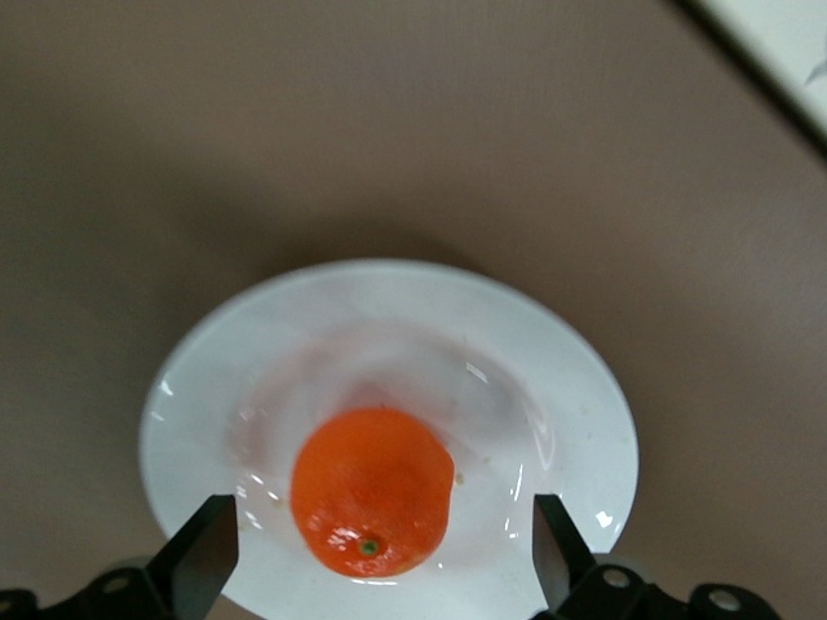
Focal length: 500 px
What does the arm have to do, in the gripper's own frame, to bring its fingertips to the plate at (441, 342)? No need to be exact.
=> Right 1 in, up 2 in, forward 2 in.
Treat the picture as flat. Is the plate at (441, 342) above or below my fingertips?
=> Above.
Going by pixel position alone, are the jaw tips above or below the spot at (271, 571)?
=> Above.
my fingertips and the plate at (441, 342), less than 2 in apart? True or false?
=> False.
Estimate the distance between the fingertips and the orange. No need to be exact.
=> Approx. 1 in.
